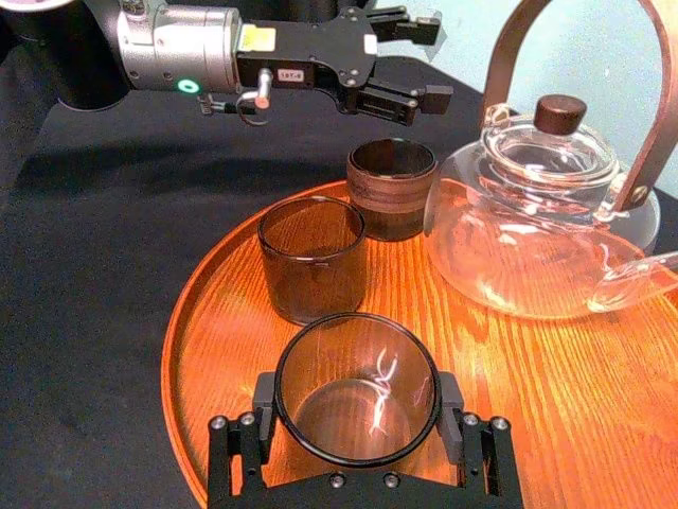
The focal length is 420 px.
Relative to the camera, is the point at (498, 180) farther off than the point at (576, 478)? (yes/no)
yes
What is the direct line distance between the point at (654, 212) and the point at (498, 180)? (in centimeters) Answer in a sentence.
The estimated distance from the point at (498, 180) to the point at (654, 212) is 8.4 centimeters.
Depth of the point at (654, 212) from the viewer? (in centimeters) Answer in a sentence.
The range from the camera to the point at (654, 212) is 22.9 centimeters.
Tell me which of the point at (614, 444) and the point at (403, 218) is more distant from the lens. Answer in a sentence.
From the camera's viewpoint, the farther of the point at (614, 444) and the point at (403, 218) is the point at (403, 218).
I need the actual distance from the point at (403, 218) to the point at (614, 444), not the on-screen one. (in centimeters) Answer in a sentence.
The 3D distance between the point at (403, 218) and the point at (614, 444) comes to 19.3 centimeters.
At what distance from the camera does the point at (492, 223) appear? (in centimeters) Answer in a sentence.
Measured from the camera, the point at (492, 223) is 25.1 centimeters away.
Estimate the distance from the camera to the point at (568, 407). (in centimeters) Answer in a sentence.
The camera's distance to the point at (568, 407) comes out to 22.3 centimeters.
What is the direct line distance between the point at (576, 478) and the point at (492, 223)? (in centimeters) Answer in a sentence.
Taking depth into account, the point at (576, 478) and the point at (492, 223) are 13.9 centimeters apart.
